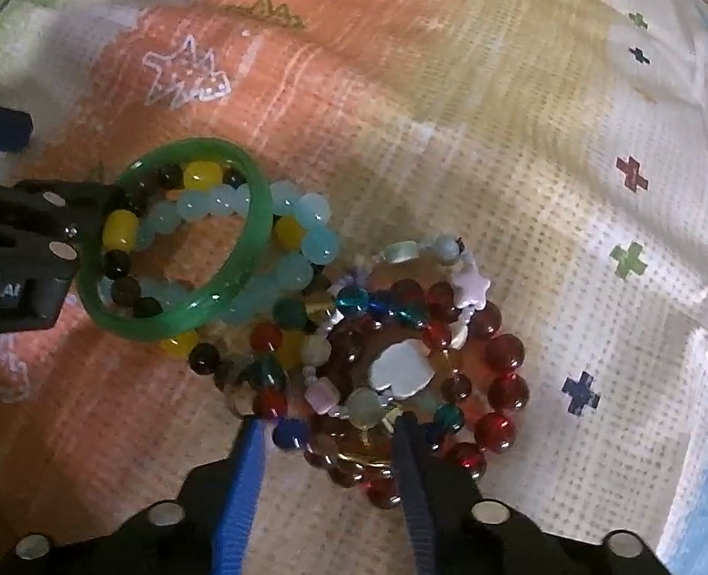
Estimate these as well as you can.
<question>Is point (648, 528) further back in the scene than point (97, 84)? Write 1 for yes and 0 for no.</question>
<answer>0</answer>
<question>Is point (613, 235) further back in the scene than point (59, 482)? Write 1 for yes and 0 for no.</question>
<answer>1</answer>
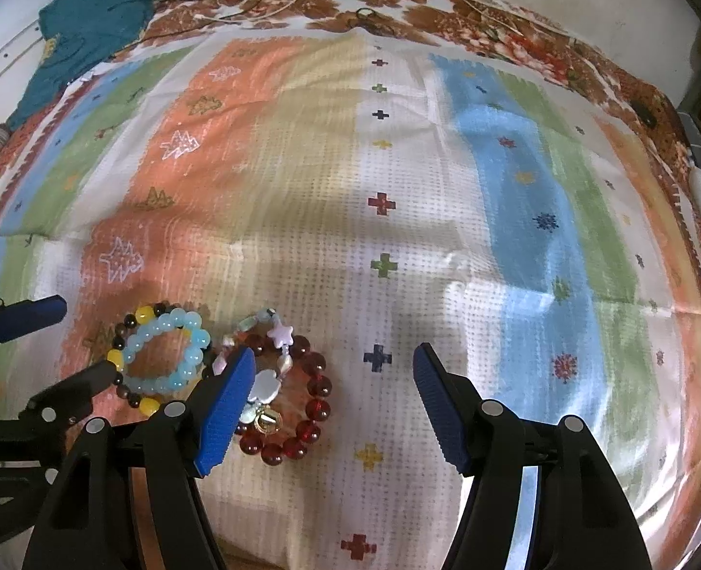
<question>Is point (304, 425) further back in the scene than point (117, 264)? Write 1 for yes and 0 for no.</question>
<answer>0</answer>
